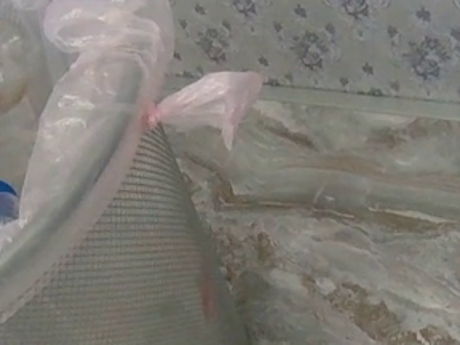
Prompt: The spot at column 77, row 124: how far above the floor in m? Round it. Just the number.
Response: 0.29

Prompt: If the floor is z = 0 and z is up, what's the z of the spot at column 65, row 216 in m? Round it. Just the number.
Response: 0.27

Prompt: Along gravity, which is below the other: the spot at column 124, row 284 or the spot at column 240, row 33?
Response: spot at column 240, row 33

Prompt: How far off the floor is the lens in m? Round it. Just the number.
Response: 0.42

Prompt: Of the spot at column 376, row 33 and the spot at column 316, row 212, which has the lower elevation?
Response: spot at column 316, row 212

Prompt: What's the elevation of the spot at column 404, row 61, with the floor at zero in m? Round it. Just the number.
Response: 0.03

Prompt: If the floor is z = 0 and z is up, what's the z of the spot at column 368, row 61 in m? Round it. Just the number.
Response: 0.03

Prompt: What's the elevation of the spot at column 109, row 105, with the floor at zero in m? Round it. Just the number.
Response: 0.28

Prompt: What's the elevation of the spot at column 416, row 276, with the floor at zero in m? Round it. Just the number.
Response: 0.00

